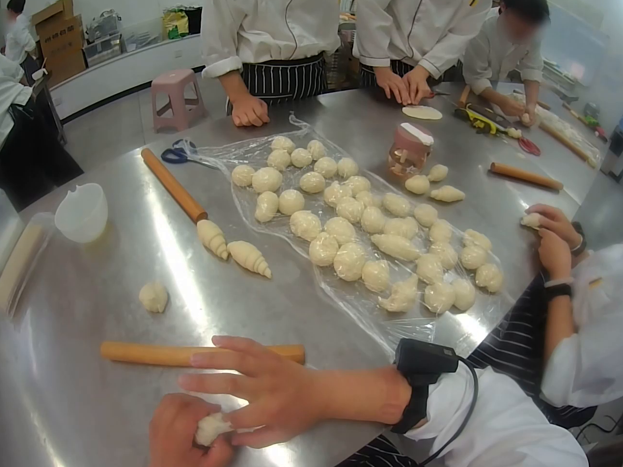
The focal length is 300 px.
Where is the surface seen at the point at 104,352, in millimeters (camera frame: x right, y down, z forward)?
(-300, 166, 320)

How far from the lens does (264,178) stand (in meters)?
0.551

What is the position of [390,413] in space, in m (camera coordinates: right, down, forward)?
(0.083, 0.198, 0.273)

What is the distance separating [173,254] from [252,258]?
0.140 m

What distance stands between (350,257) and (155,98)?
2073mm

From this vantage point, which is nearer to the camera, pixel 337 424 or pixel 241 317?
pixel 337 424

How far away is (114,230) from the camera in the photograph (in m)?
0.472

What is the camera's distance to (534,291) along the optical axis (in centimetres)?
45.8

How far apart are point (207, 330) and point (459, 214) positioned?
20.78 inches

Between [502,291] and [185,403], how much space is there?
0.518 m

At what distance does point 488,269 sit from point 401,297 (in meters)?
0.183

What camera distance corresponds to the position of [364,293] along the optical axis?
43.3 centimetres

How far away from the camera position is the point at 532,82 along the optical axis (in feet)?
2.984

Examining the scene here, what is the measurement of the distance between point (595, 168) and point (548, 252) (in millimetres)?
911

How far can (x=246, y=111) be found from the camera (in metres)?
0.696

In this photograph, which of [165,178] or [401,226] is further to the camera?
[165,178]

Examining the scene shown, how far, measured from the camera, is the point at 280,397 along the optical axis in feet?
0.784

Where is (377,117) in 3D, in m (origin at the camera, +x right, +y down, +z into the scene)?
(0.218, -0.395, 0.929)

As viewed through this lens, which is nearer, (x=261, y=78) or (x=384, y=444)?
(x=384, y=444)

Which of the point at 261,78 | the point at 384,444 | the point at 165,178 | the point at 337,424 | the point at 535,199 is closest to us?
the point at 337,424

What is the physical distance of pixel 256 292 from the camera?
1.421 ft

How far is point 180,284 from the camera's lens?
16.63 inches

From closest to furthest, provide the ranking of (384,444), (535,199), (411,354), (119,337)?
(411,354) → (119,337) → (384,444) → (535,199)
